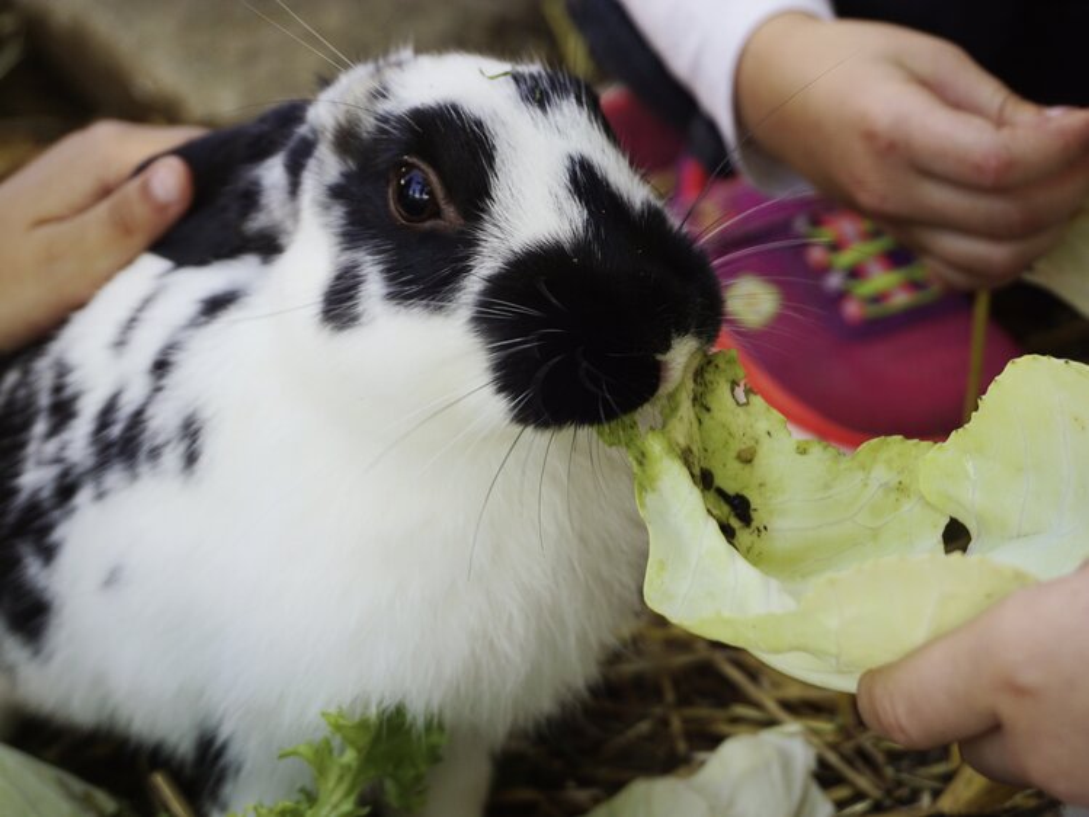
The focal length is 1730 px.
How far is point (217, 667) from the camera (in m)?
0.39
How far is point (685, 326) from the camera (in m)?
0.34
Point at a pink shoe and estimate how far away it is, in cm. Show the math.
Position in the image: (820, 301)
Opposite edges: (602, 103), (960, 423)
Size in pixels = √((960 - 602)² + (423 - 103)²) = 480 px
Actual size ≈ 15.2 cm
Distance = focal length · actual size / size in pixels = 1730 · 15.2 / 480 = 54.8 cm
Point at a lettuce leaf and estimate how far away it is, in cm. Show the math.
Position in the image: (857, 519)
Opposite edges: (652, 541), (1088, 493)
Size in pixels = √((1088 - 652)² + (541 - 493)²) = 439 px
Actual size ≈ 8.9 cm
Distance = focal length · actual size / size in pixels = 1730 · 8.9 / 439 = 35.1 cm
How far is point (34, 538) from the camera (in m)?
0.42
